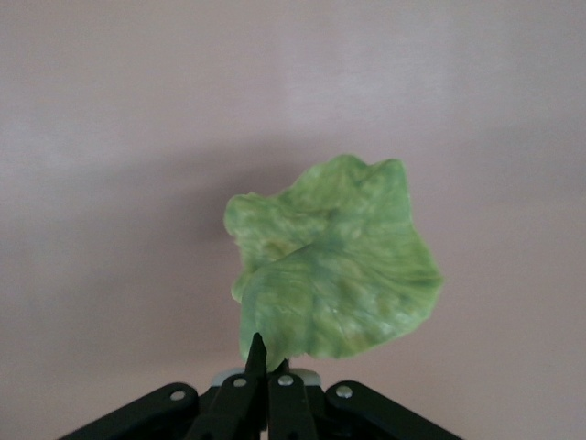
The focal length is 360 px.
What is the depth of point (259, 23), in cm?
41.5
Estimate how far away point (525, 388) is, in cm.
53.7
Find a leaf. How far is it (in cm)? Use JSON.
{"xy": [341, 277], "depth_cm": 14.9}
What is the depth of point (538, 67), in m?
0.423
